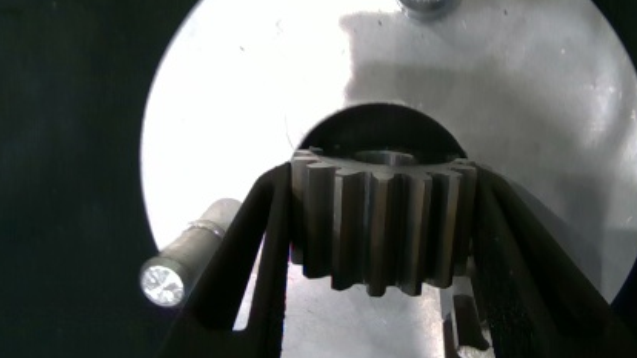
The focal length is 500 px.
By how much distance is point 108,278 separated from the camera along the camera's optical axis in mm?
160

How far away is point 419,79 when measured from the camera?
11.9 centimetres

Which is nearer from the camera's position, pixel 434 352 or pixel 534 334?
pixel 534 334

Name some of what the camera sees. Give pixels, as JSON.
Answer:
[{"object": "flat white ring-shaped disc", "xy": [545, 91]}]

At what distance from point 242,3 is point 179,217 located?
0.060m

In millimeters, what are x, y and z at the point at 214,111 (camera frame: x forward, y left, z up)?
(130, 27, 17)

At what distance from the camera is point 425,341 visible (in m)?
0.137

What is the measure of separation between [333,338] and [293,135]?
0.196 ft

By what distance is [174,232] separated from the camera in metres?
0.142

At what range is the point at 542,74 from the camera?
11.4 centimetres

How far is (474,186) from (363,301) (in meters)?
0.048

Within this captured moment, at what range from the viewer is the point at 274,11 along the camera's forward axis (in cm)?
12.1

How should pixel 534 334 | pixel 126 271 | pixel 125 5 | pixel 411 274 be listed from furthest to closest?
pixel 126 271 > pixel 125 5 > pixel 411 274 > pixel 534 334

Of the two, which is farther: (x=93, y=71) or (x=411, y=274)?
(x=93, y=71)

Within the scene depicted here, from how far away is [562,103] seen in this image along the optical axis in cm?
11.5

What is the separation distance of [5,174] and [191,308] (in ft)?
0.368

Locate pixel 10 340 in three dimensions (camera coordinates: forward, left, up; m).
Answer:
(0.175, 0.108, -0.057)

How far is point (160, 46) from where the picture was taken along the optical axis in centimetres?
13.7
